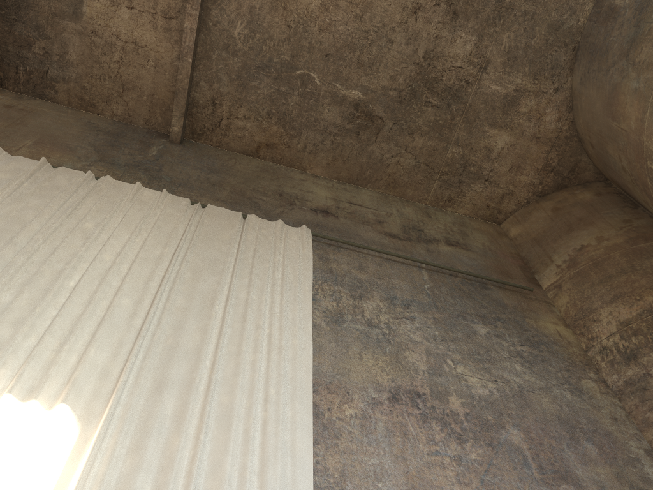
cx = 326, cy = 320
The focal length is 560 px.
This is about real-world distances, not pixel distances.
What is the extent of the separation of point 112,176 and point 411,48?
530 centimetres

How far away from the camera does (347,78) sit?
959 cm

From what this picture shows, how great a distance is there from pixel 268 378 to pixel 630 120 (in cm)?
658

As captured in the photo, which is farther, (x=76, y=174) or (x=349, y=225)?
(x=349, y=225)

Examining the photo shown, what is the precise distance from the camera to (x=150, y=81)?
9538 millimetres

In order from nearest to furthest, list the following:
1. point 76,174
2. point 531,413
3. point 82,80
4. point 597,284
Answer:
point 531,413 < point 76,174 < point 597,284 < point 82,80

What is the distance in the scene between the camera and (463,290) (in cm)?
819

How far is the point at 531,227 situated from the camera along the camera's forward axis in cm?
1037

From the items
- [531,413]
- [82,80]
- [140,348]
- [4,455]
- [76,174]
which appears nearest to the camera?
[4,455]

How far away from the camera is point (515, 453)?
547 centimetres

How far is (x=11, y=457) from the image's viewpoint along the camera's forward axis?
3721 mm

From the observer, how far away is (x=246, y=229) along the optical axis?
24.6 feet

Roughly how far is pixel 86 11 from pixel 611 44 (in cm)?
816

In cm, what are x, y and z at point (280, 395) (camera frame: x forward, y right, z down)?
(492, -40, 65)

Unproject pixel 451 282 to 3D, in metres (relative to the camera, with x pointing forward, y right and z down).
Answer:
(8.30, 1.86, -0.56)

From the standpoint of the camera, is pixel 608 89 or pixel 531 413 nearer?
pixel 531 413

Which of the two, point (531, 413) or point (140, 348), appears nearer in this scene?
point (140, 348)

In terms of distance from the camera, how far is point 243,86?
9620 mm

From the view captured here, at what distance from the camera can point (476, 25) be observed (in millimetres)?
9192

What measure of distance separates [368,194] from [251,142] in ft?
7.68

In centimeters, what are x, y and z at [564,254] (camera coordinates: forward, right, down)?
(928, 393, -110)

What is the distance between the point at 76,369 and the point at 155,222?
289 centimetres

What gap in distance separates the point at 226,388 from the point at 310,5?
23.0ft
